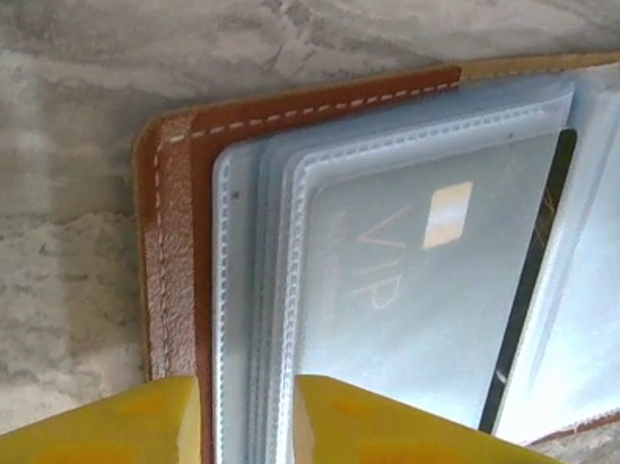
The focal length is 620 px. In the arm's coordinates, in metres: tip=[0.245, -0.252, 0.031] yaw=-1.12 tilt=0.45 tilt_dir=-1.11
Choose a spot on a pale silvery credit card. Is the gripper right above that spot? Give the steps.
Pale silvery credit card: pixel (419, 271)
Spot straight below the gripper: (222, 371)
Error right in the image ≈ 0.034 m
Error up in the image ≈ 0.013 m
Image right, in the arm's axes = (cos(yaw), sin(yaw)) = (cos(-1.12), sin(-1.12)) = (0.436, -0.900)
Image up, in the arm's axes = (-sin(yaw), cos(yaw)) = (0.900, 0.436)
Move = error right × image right + error up × image up = 0.034 × (0.436, -0.900) + 0.013 × (0.900, 0.436) = (0.027, -0.025) m
Goal = tip + move = (0.245, -0.252) + (0.027, -0.025) = (0.272, -0.277) m
Distance to move = √(0.027² + (-0.025)²) = 0.037 m
Lined up (within 0.02 m)? 0.037 ≥ 0.02, so no
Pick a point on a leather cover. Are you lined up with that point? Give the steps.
Leather cover: pixel (172, 255)
Spot straight below the gripper: (222, 371)
Error right in the image ≈ -0.007 m
Error up in the image ≈ 0.024 m
Image right, in the arm's axes = (cos(yaw), sin(yaw)) = (cos(-1.12), sin(-1.12)) = (0.436, -0.900)
Image up, in the arm's axes = (-sin(yaw), cos(yaw)) = (0.900, 0.436)
Move = error right × image right + error up × image up = -0.007 × (0.436, -0.900) + 0.024 × (0.900, 0.436) = (0.019, 0.017) m
Goal = tip + move = (0.245, -0.252) + (0.019, 0.017) = (0.264, -0.235) m
Distance to move = √(0.019² + 0.017²) = 0.025 m
Lined up (within 0.02 m)? 0.025 ≥ 0.02, so no
